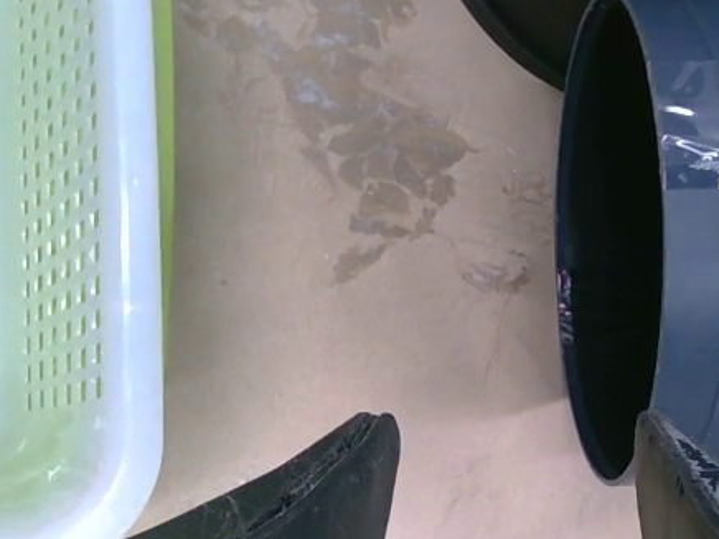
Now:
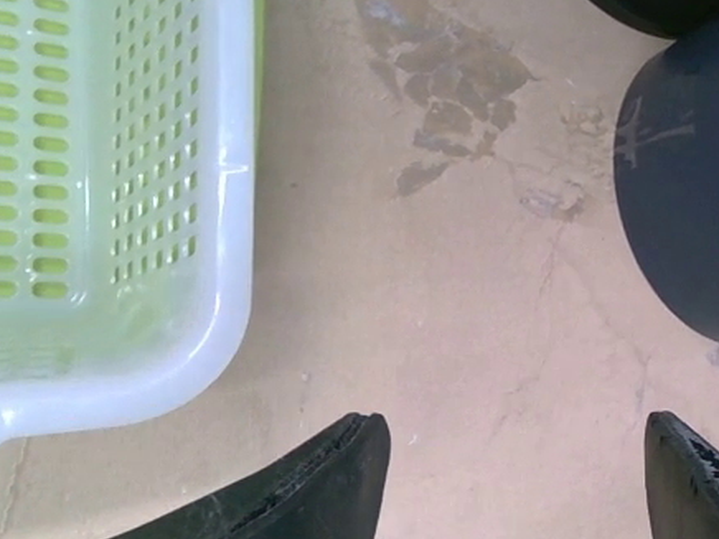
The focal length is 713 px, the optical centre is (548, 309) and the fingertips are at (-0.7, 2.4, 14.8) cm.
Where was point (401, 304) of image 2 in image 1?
[341, 395]
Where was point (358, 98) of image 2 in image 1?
[289, 186]
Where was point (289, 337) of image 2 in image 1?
[224, 441]
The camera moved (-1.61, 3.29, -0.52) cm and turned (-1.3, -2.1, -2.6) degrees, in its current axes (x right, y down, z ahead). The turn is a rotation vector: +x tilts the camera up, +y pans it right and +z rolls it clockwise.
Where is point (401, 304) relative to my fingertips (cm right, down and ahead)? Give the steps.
In image 1: (341, 395)
Lens distortion: small
Corrected for the turn = (341, 395) rotated by (1.3, 2.1, 2.6) degrees = (366, 369)
Parallax in y = 369 - 304 = 65 px
Pixels from centre = 369 - 309 = 60 px
Depth = (focal length * move down - pixels from centre * move ahead) / parallax = (713 * 3.29 - 60 * (-0.52)) / 65 = (2345.77 - (-31.2)) / 65 = 2376.97 / 65 = 36.6 cm
Right of the camera = (x - centre x) * depth / focal length = (401 - 548) * 36.6 / 713 = -7.5 cm
Down from the camera = (y - centre y) * depth / focal length = (304 - 309) * 36.6 / 713 = -0.3 cm
Offset = (right, down, depth) - fingertips = (-7.5, -0.3, 36.6) - (-0.7, 2.4, 14.8) = (-6.8, -2.7, 21.8) cm
Would closing now pinch that exact spot? no
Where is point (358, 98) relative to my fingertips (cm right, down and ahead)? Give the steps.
In image 1: (289, 186)
Lens distortion: small
Corrected for the turn = (289, 186) rotated by (1.3, 2.1, 2.6) degrees = (323, 160)
Parallax in y = 160 - 98 = 62 px
Pixels from centre = 160 - 309 = -149 px
Depth = (focal length * move down - pixels from centre * move ahead) / parallax = (713 * 3.29 - (-149) * (-0.52)) / 62 = (2345.77 - 77.48) / 62 = 2268.29 / 62 = 36.6 cm
Right of the camera = (x - centre x) * depth / focal length = (358 - 548) * 36.6 / 713 = -9.8 cm
Down from the camera = (y - centre y) * depth / focal length = (98 - 309) * 36.6 / 713 = -10.8 cm
Offset = (right, down, depth) - fingertips = (-9.8, -10.8, 36.6) - (-0.7, 2.4, 14.8) = (-9.1, -13.2, 21.8) cm
Would closing now pinch that exact spot? no
